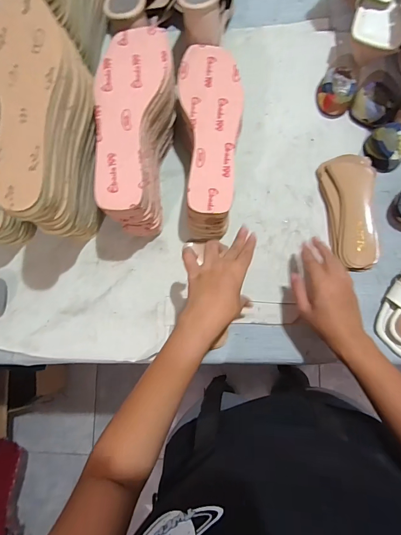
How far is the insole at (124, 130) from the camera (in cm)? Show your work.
Opposite edges: (133, 28), (135, 205)
True size ≈ 21.3 cm
Apparent size = √((135 − 133)² + (205 − 28)²) = 177 px
Focal length ≈ 340 px
Distance = focal length × true size ÷ apparent size = 340 × 21.3 ÷ 177 = 40.9 cm
